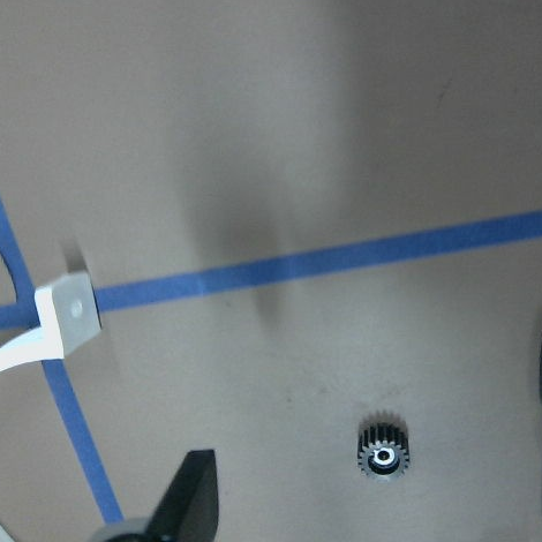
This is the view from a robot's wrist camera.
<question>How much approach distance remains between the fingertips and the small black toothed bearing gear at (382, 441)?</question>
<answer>Around 0.056 m forward.</answer>
